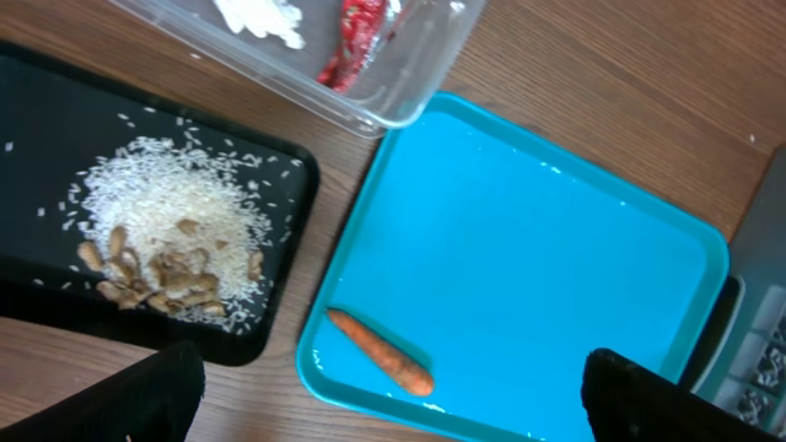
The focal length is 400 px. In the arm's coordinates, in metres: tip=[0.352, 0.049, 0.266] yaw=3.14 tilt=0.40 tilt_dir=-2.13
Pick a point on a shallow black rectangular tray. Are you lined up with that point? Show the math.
Shallow black rectangular tray: at (64, 104)
Where the gripper would land: (327, 223)
Gap right in the image ≈ -0.200 m
Gap up in the image ≈ 0.097 m
Image right, in the arm's axes = (cos(yaw), sin(yaw)) = (cos(3.14), sin(3.14)) = (-1.000, 0.002)
Image up, in the arm's axes = (-sin(yaw), cos(yaw)) = (-0.002, -1.000)
Move = gap right × image right + gap up × image up = -0.200 × (-1.000, 0.002) + 0.097 × (-0.002, -1.000) = (0.200, -0.097) m
Target = tip + move = (0.352, 0.049) + (0.200, -0.097) = (0.552, -0.048) m
Length of the move = √(0.200² + (-0.097)²) = 0.222 m
Lined up (within 0.02 m)? 0.222 ≥ 0.02, so no
